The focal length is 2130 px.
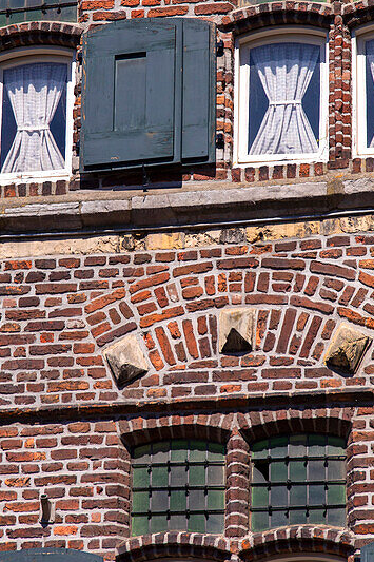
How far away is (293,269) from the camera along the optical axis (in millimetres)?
16566

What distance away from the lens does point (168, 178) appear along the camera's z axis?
17.0 meters

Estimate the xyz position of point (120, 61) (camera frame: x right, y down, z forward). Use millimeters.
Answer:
(-541, -1785, 17342)

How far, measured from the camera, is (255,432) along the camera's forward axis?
646 inches

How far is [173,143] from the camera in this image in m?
17.0

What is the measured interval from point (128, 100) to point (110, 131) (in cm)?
30

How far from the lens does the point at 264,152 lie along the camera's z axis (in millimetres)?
17259

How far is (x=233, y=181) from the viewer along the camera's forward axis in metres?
17.0

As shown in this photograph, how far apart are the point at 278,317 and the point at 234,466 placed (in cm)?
119

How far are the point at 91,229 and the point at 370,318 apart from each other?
2.37m

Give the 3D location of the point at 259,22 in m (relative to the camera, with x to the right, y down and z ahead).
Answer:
(0.60, -2.12, 17.46)

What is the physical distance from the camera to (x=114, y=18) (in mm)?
17591

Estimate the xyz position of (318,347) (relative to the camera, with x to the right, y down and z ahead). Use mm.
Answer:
(1006, 506, 16359)

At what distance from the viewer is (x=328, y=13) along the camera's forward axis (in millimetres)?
17340

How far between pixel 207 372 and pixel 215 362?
0.35ft

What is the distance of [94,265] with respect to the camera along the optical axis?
1691cm

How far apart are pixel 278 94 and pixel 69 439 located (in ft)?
11.0

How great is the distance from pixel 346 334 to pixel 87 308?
2059mm
